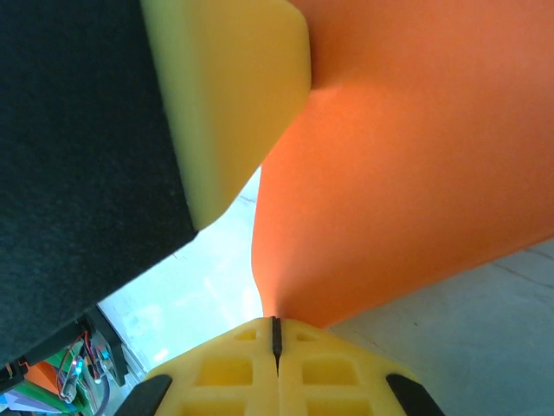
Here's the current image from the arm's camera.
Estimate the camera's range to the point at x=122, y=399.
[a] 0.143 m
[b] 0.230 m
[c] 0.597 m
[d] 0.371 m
d
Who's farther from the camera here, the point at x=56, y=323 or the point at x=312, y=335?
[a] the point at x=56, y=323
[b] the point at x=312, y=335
b
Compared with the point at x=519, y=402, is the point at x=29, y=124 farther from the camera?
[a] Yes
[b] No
b
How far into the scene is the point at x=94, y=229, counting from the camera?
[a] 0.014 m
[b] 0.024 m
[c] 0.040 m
c
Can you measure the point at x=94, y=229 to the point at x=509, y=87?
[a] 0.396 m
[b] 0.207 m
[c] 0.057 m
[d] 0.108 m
c
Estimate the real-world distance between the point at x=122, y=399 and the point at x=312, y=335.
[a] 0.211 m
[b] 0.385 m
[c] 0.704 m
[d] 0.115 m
b
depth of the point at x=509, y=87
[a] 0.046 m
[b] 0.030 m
a
